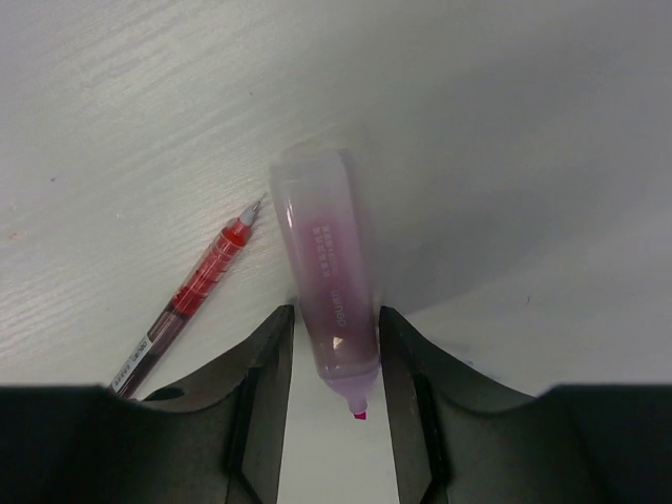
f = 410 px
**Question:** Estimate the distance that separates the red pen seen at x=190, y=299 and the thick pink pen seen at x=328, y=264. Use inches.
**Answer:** 2 in

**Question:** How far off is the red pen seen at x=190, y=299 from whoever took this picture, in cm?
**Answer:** 14 cm

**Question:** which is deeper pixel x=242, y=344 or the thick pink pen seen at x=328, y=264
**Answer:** The thick pink pen seen at x=328, y=264

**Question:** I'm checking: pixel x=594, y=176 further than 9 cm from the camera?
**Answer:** Yep

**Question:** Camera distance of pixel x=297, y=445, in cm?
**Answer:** 18 cm

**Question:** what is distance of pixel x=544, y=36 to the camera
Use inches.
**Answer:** 4 in

